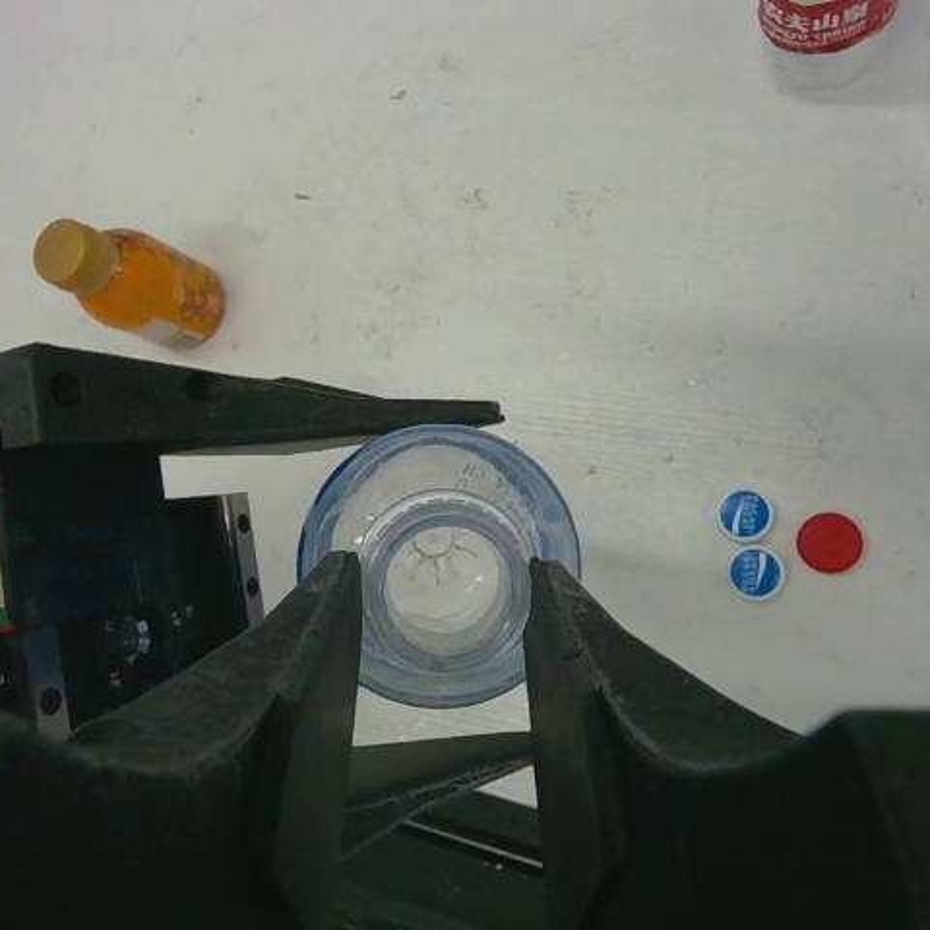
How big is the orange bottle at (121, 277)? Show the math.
Real size: about 12.4 cm
Edges: (36, 249), (223, 312)
Apparent size = sqrt((223 - 36)^2 + (312 - 249)^2) = 197 px
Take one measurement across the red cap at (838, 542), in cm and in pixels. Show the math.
Real size: about 3.2 cm
Edges: (797, 542), (863, 542)
Apparent size = 863 - 797 = 66 px
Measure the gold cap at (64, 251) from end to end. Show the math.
Real size: about 4.5 cm
Edges: (37, 238), (109, 274)
Apparent size = sqrt((109 - 37)^2 + (274 - 238)^2) = 80 px
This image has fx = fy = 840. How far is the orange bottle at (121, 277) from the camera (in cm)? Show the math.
Depth = focal length * real size / apparent size = 840 * 12.4 / 197 = 52.9 cm
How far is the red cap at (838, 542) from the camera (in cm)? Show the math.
Depth = focal length * real size / apparent size = 840 * 3.2 / 66 = 40.7 cm
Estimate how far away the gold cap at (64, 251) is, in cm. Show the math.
Depth = focal length * real size / apparent size = 840 * 4.5 / 80 = 47.2 cm
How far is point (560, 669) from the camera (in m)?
0.099
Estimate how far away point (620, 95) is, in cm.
50.5
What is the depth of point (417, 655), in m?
0.167
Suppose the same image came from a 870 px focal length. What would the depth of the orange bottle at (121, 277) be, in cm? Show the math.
Depth = focal length * real size / apparent size = 870 * 12.4 / 197 = 54.8 cm
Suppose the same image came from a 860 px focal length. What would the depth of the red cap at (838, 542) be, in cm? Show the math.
Depth = focal length * real size / apparent size = 860 * 3.2 / 66 = 41.7 cm
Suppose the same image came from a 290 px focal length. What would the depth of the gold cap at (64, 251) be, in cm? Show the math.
Depth = focal length * real size / apparent size = 290 * 4.5 / 80 = 16.3 cm
